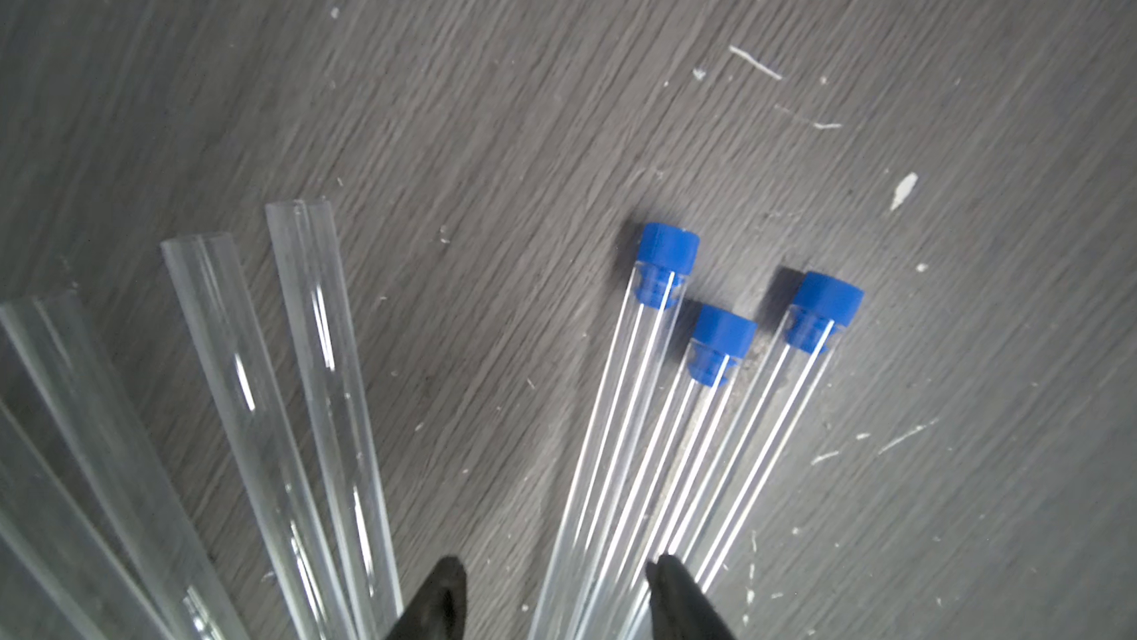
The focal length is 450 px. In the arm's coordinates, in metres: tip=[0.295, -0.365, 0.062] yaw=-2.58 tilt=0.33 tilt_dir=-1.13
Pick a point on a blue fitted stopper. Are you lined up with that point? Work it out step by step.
Blue fitted stopper: pixel (725, 332)
Spot straight below the gripper: (536, 483)
Error right in the picture: about 0.053 m
Error up in the picture: about 0.046 m
Picture right, in the arm's axes = (cos(yaw), sin(yaw)) = (cos(-2.58), sin(-2.58)) = (-0.846, -0.533)
Picture up, in the arm's axes = (-sin(yaw), cos(yaw)) = (0.533, -0.846)
Move = error right * picture right + error up * picture up = 0.053 * (-0.846, -0.533) + 0.046 * (0.533, -0.846) = (-0.020, -0.067) m
New position = tip + move = (0.295, -0.365) + (-0.020, -0.067) = (0.275, -0.432) m
Distance to move = sqrt((-0.020)^2 + (-0.067)^2) = 0.070 m
Lined up (within 0.02 m)? 0.070 >= 0.02, so no
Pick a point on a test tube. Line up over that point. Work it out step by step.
Test tube: pixel (668, 247)
Spot straight below the gripper: (536, 483)
Error right in the picture: about 0.035 m
Error up in the picture: about 0.068 m
Picture right, in the arm's axes = (cos(yaw), sin(yaw)) = (cos(-2.58), sin(-2.58)) = (-0.846, -0.533)
Picture up, in the arm's axes = (-sin(yaw), cos(yaw)) = (0.533, -0.846)
Move = error right * picture right + error up * picture up = 0.035 * (-0.846, -0.533) + 0.068 * (0.533, -0.846) = (0.007, -0.076) m
New position = tip + move = (0.295, -0.365) + (0.007, -0.076) = (0.302, -0.441) m
Distance to move = sqrt(0.007^2 + (-0.076)^2) = 0.076 m
Lined up to begin with (within 0.02 m)? 0.076 >= 0.02, so no
